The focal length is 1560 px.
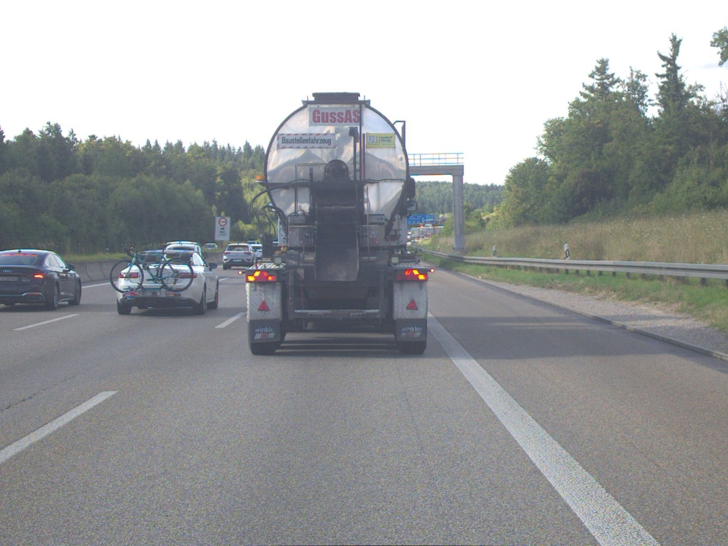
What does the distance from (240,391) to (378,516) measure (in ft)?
24.4

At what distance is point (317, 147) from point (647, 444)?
10.2m

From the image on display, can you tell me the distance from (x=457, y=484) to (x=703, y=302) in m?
23.4

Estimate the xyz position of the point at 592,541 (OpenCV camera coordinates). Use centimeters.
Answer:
(118, 138, 806)

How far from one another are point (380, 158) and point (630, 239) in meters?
39.6

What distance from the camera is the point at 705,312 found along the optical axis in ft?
102

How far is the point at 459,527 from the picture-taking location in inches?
330

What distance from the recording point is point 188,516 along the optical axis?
8744mm

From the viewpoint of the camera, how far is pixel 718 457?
11.2m

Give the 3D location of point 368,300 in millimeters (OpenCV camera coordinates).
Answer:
(58, 369, 20690)

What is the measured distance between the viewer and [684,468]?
10647mm

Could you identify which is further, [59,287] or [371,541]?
[59,287]

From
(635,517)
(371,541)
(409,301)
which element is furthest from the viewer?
(409,301)

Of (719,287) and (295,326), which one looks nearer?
(295,326)

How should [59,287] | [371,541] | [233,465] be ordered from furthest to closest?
[59,287], [233,465], [371,541]

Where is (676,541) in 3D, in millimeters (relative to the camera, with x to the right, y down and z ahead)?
(1611, 1375, 8023)

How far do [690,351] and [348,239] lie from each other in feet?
17.4

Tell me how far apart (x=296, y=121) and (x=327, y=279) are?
2.26 metres

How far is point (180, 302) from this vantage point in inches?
1246

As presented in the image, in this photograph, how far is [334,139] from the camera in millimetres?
21165

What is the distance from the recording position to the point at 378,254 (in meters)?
20.7

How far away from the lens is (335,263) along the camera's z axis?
20554 mm

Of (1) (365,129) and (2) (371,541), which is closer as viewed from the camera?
(2) (371,541)
